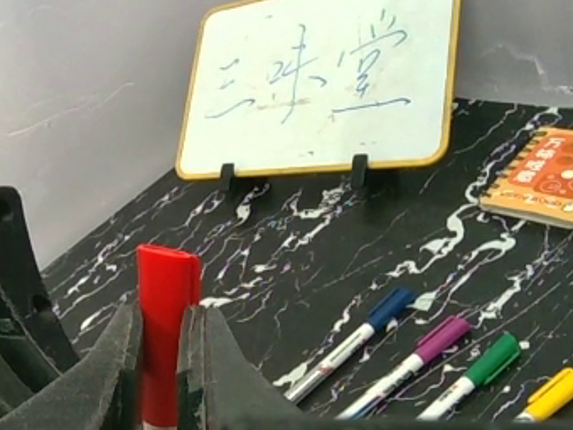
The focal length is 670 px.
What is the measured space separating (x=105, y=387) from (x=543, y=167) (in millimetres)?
519

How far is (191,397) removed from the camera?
3.53 inches

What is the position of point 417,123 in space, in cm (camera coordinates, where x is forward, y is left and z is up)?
(60.4, -11.3, 7.9)

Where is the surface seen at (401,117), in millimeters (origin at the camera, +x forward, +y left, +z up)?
(613, -101, 87)

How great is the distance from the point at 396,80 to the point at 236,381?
56.4 centimetres

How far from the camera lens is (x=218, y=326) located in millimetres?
124

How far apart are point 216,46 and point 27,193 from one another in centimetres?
27.4

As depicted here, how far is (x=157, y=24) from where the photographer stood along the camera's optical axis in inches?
31.31

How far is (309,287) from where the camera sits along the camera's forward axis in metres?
0.549

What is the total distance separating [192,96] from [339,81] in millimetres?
182

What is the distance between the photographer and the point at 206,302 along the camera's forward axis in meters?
0.581

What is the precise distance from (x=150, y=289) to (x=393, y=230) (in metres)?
0.448

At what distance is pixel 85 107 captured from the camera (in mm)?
758

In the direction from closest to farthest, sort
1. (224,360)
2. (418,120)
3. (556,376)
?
(224,360), (556,376), (418,120)

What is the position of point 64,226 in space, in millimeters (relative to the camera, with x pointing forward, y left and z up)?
(769, 265, -14)

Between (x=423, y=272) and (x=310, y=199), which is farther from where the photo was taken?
(x=310, y=199)

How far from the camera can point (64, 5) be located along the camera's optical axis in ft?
2.352

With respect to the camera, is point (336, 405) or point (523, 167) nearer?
point (336, 405)

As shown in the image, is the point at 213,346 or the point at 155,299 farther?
the point at 155,299

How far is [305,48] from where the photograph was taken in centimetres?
69.4

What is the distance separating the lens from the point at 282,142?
66.9 centimetres

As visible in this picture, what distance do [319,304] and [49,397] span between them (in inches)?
17.71

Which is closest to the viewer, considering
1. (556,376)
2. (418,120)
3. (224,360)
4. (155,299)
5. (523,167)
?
(224,360)
